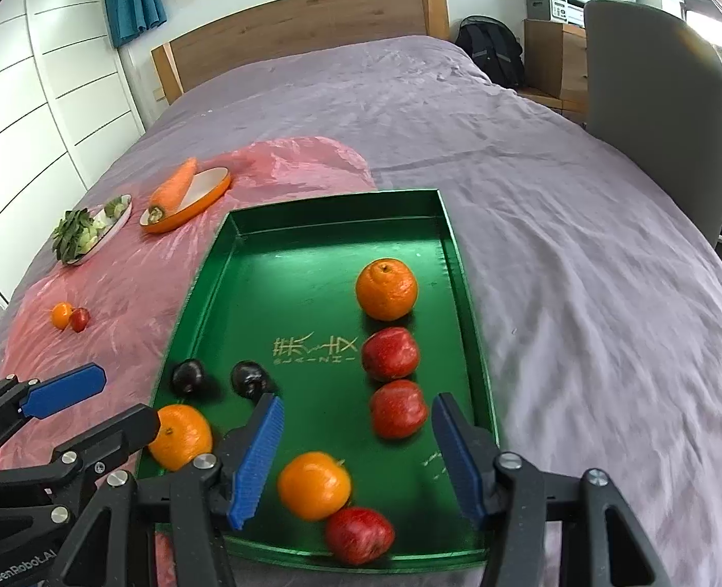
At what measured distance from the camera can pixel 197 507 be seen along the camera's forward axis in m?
0.05

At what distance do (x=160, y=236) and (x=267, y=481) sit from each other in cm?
38.5

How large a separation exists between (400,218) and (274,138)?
40.7cm

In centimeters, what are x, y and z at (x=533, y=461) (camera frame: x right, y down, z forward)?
(9.9, 9.4, 14.2)

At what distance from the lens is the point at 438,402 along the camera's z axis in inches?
4.34

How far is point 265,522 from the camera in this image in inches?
5.60

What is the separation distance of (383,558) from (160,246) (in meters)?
0.41

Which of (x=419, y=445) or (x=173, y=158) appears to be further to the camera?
(x=173, y=158)

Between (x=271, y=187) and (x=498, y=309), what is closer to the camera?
(x=498, y=309)

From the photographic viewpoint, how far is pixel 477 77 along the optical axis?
875 mm

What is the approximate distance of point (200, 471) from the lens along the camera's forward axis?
0.07 meters

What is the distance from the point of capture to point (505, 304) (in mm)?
222

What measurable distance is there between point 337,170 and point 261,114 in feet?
1.71

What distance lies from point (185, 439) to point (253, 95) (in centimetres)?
117.7

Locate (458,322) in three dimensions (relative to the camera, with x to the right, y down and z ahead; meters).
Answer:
(0.070, 0.020, 0.220)

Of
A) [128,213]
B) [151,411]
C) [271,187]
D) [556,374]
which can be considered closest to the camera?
[151,411]

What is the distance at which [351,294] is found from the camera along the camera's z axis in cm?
25.1

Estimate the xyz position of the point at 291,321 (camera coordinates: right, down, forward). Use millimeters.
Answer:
(-54, 21, 239)

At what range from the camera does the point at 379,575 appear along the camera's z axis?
4.53 inches

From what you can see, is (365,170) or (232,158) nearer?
(365,170)

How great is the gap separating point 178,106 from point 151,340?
1400 millimetres

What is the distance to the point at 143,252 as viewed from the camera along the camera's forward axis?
1.171ft

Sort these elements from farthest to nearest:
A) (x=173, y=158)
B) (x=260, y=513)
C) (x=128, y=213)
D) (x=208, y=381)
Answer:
(x=173, y=158), (x=128, y=213), (x=208, y=381), (x=260, y=513)
